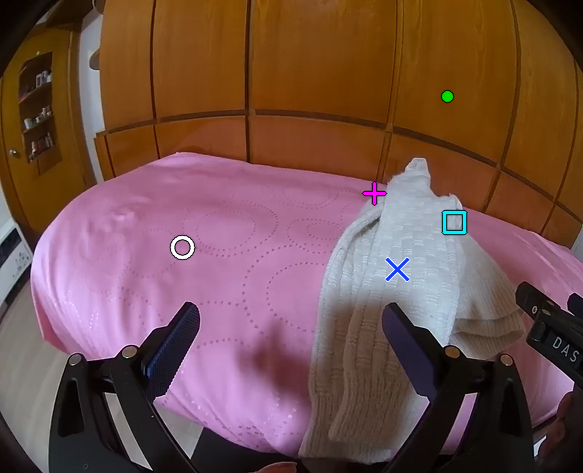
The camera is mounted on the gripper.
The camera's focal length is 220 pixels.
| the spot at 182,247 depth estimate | 29.0 cm. |
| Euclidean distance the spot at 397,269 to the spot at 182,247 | 28.2 cm. |
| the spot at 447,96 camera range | 37.2 cm. |
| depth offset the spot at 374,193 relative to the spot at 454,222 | 22.4 cm. |
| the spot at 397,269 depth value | 23.6 cm. |
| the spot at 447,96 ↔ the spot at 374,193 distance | 34.9 cm. |
